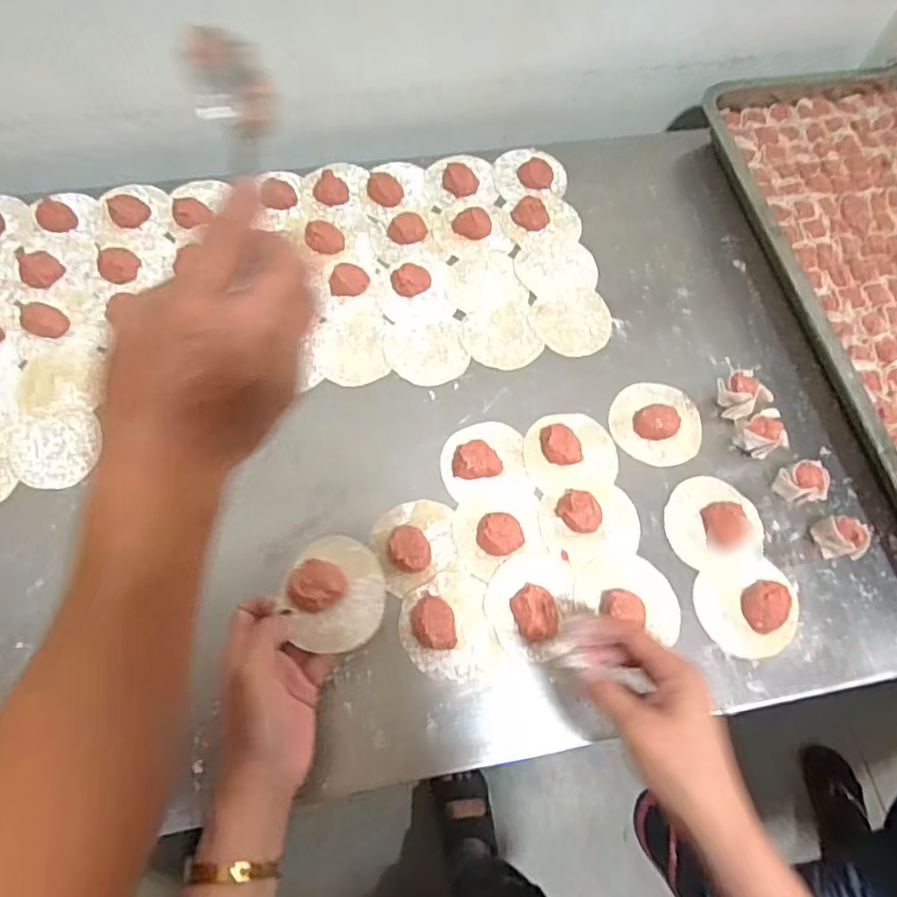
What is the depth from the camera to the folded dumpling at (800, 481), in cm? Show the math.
Edges: (773, 481), (830, 481)
Physical size across the line of sight: about 4.9 cm
Size in the image = 830 - 773 = 57 px
Focal length: about 620 px
Depth = focal length * physical size / size in the image = 620 * 4.9 / 57 = 53.3 cm
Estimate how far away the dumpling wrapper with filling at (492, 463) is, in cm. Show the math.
Edges: (439, 463), (524, 463)
Physical size across the line of sight: about 7.3 cm
Size in the image = 524 - 439 = 85 px
Depth = focal length * physical size / size in the image = 620 * 7.3 / 85 = 53.2 cm
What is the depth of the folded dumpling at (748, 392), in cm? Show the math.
Edges: (720, 415), (769, 389)
Physical size across the line of sight: about 5.1 cm
Size in the image = sqrt((769 - 720)^2 + (415 - 389)^2) = 55 px
Depth = focal length * physical size / size in the image = 620 * 5.1 / 55 = 57.5 cm
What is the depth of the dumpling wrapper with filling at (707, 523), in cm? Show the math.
Edges: (663, 527), (763, 527)
Physical size across the line of sight: about 8.4 cm
Size in the image = 763 - 663 = 100 px
Depth = focal length * physical size / size in the image = 620 * 8.4 / 100 = 52.1 cm
